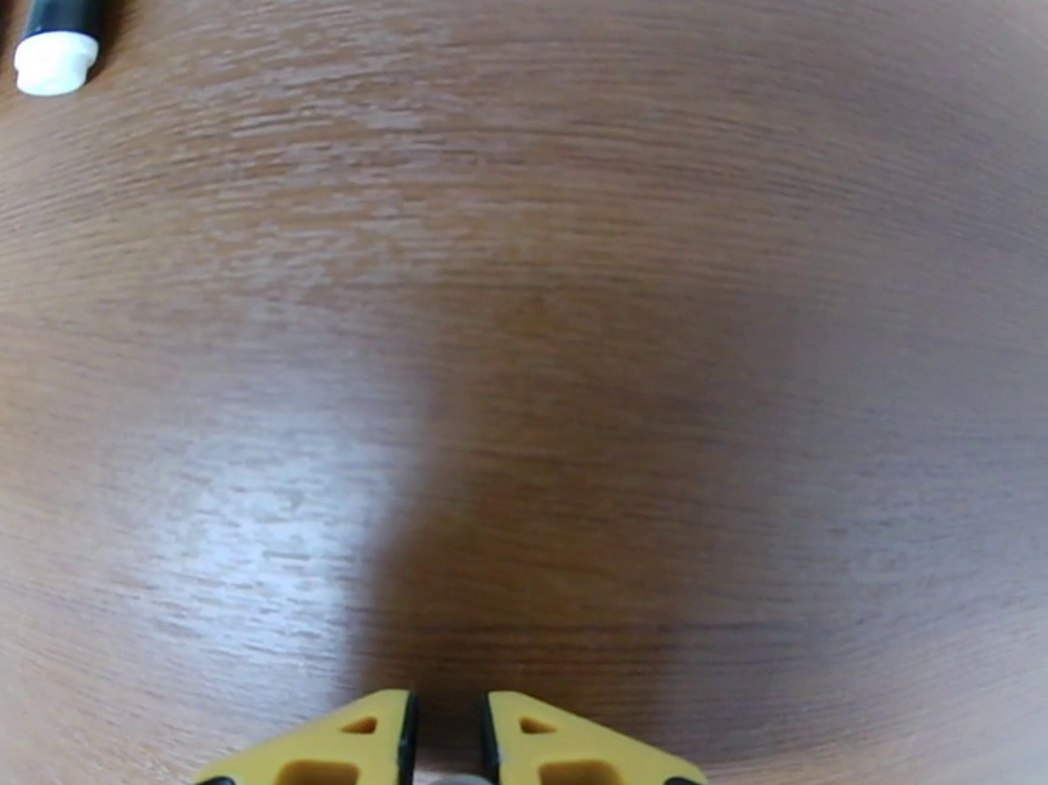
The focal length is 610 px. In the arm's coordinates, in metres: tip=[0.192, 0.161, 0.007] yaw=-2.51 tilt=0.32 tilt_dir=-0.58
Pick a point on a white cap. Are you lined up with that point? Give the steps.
White cap: pixel (52, 59)
Where the gripper would land: (477, 698)
Gap right in the picture ~ -0.065 m
Gap up in the picture ~ 0.107 m
Picture right, in the arm's axes = (cos(yaw), sin(yaw)) = (cos(-2.51), sin(-2.51)) = (-0.807, -0.590)
Picture up, in the arm's axes = (-sin(yaw), cos(yaw)) = (0.590, -0.807)
Move = gap right * picture right + gap up * picture up = -0.065 * (-0.807, -0.590) + 0.107 * (0.590, -0.807) = (0.116, -0.048) m
Target = tip + move = (0.192, 0.161) + (0.116, -0.048) = (0.308, 0.113) m
Length of the move = sqrt(0.116**2 + (-0.048)**2) = 0.126 m
Lined up (within 0.02 m)? 0.126 >= 0.02, so no
